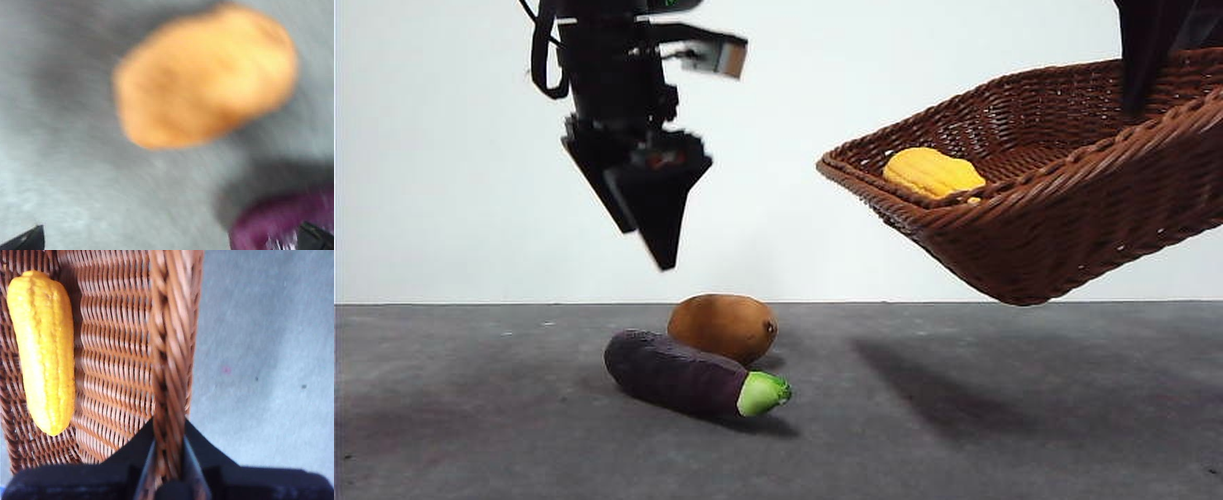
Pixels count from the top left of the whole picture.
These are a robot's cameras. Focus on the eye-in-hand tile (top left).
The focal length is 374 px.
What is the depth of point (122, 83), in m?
0.191
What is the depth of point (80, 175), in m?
0.252
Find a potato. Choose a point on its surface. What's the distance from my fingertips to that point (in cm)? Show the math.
Where the fingertips would meet: at (171, 236), depth ≈ 13.3 cm
Potato: at (205, 75), depth ≈ 17.2 cm
Forward = object depth - fingertip depth = 17.2 - 13.3 = 3.9 cm
Right of the fingertips ≈ 1.5 cm
Down from the fingertips ≈ -6.6 cm
Total distance = sqrt(forward^2 + right^2 + down^2) = sqrt(3.9^2 + 1.5^2 + (-6.6)^2) = 7.8 cm
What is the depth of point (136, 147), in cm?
24.0
